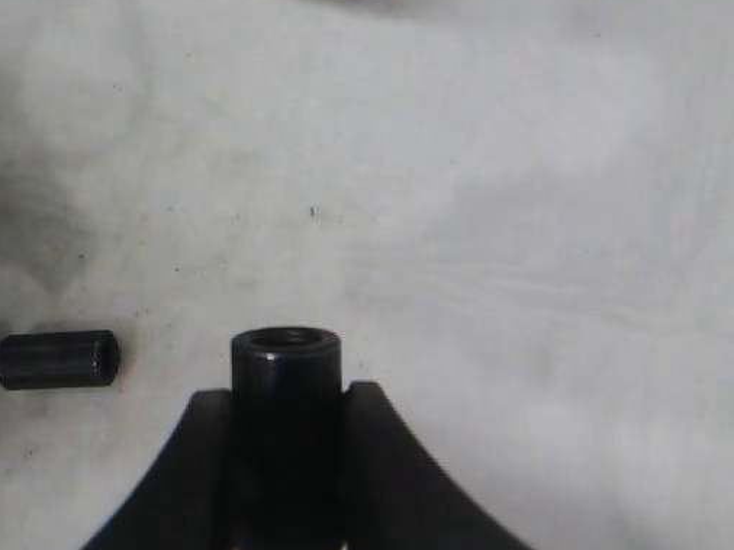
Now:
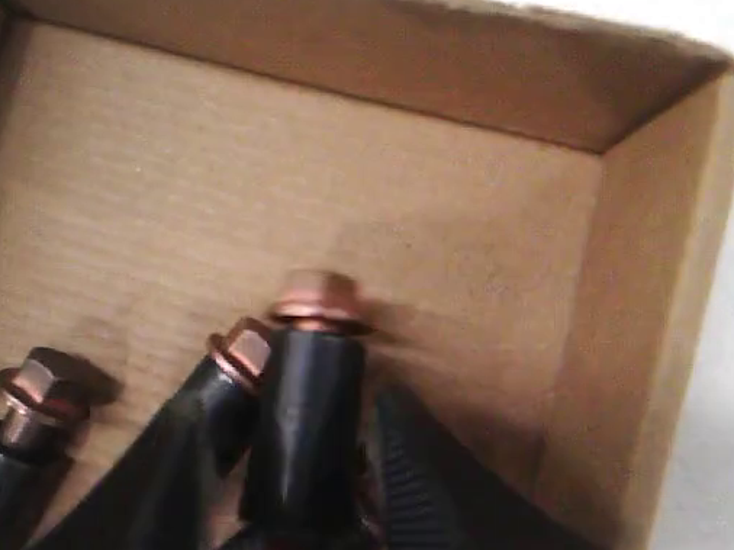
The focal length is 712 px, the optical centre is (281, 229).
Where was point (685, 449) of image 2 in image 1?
out of view
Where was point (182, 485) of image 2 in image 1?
on the gripper
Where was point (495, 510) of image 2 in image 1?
on the gripper
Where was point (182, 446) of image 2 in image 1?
on the gripper
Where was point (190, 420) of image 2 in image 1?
on the gripper
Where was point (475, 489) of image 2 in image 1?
on the gripper
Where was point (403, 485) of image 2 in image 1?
on the gripper
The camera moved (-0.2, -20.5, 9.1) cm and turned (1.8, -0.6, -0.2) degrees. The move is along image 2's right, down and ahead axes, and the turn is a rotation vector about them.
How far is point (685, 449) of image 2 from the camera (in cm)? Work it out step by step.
Match in image 1: out of view, so can't triangulate
Depth by eye ≈ 14.0 cm
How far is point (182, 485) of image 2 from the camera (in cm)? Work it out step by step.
Match in image 1: it moves with the camera, so can't triangulate
Depth by eye ≈ 8.7 cm
